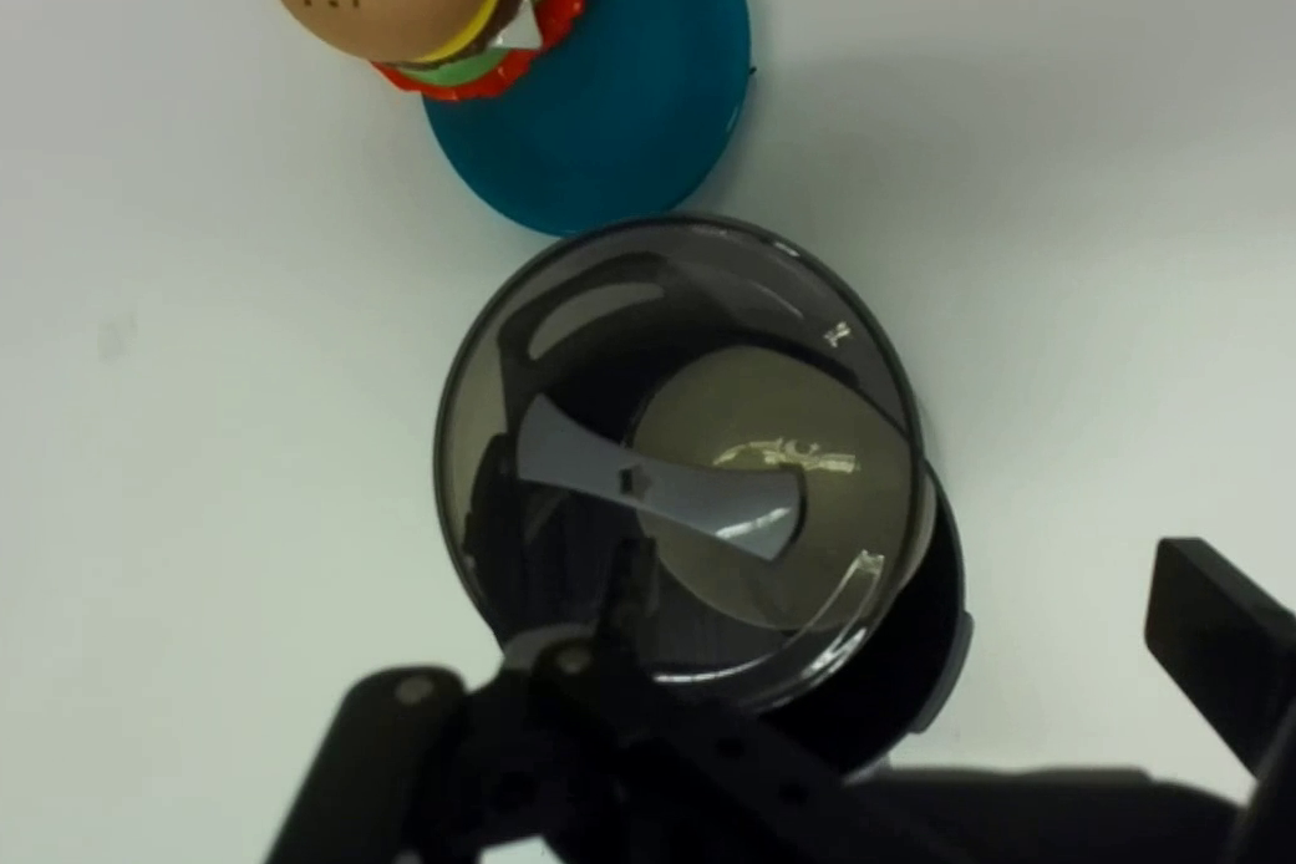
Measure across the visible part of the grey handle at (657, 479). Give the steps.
Actual span ≈ 6.4 cm
Edge pixels: (518, 436), (798, 523)
Span in the image = √((798 - 518)² + (523 - 436)²) = 293 px
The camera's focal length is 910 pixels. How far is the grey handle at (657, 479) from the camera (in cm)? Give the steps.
Distance = focal length · actual span / span in the image = 910 · 6.4 / 293 = 19.9 cm
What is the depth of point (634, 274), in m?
0.20
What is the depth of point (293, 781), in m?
0.35
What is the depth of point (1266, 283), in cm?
23.8
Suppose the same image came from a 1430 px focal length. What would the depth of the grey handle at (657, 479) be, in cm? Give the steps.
Distance = focal length · actual span / span in the image = 1430 · 6.4 / 293 = 31.2 cm
